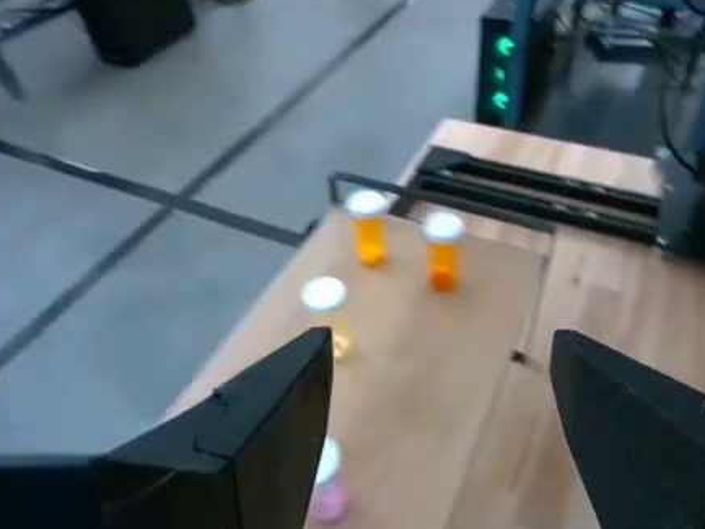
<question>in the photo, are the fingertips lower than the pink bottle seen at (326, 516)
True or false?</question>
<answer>false</answer>
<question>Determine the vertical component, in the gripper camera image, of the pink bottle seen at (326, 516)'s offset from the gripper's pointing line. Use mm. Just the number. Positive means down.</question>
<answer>180</answer>
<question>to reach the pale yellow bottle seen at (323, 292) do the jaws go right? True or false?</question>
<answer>false</answer>
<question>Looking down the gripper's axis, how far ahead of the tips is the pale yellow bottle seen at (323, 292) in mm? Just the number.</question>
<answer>217</answer>
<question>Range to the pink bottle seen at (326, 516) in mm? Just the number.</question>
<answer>295</answer>
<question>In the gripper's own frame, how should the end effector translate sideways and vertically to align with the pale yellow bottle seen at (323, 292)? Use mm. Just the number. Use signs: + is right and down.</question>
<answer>(-63, 78)</answer>
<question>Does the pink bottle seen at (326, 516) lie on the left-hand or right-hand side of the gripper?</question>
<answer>left</answer>
